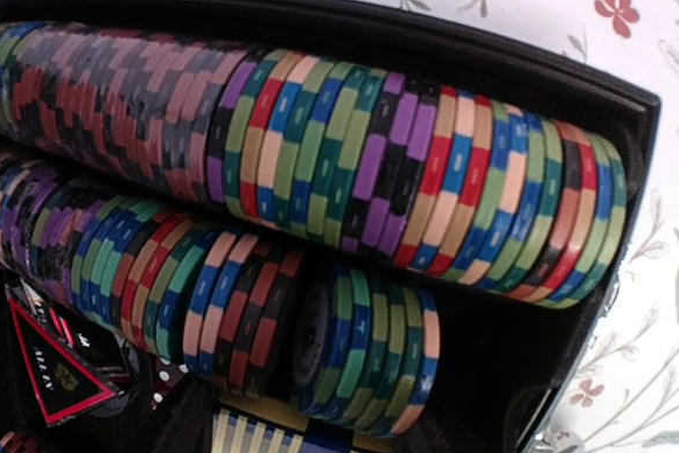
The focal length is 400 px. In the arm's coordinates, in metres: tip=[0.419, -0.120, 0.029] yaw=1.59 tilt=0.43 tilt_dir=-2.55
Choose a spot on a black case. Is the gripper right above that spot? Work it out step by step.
Black case: at (511, 384)
Going straight down, the gripper lands at: (303, 390)
Error right in the picture ≈ 0.051 m
Error up in the picture ≈ 0.006 m
Picture right, in the arm's axes = (cos(yaw), sin(yaw)) = (cos(1.59), sin(1.59)) = (-0.019, 1.000)
Picture up, in the arm's axes = (-sin(yaw), cos(yaw)) = (-1.000, -0.019)
Move = error right × picture right + error up × picture up = 0.051 × (-0.019, 1.000) + 0.006 × (-1.000, -0.019) = (-0.007, 0.051) m
New position = tip + move = (0.419, -0.120) + (-0.007, 0.051) = (0.412, -0.069) m
Distance to move = √((-0.007)² + 0.051²) = 0.051 m
Lined up (within 0.02 m)? 0.051 ≥ 0.02, so no
